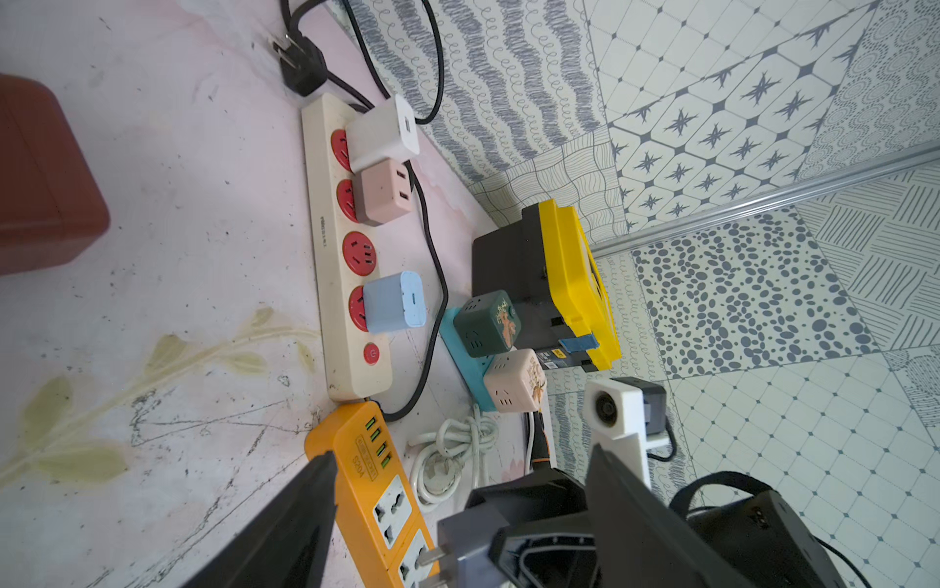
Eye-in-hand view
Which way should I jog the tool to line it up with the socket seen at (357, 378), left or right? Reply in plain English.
The side of the gripper that the socket seen at (357, 378) is on is the left.
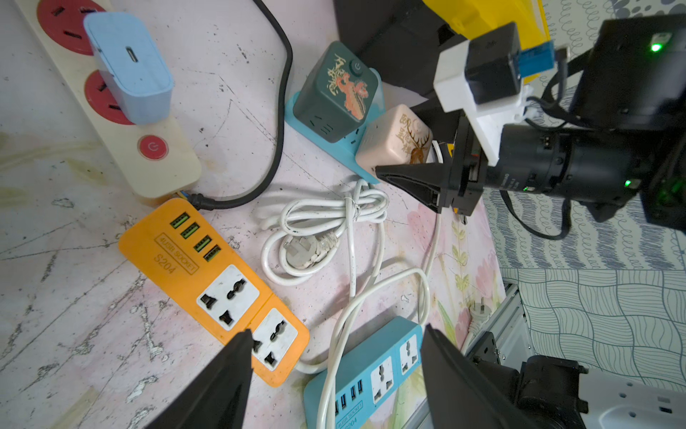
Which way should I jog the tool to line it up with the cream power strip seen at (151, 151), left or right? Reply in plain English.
The side of the gripper that the cream power strip seen at (151, 151) is on is the left.
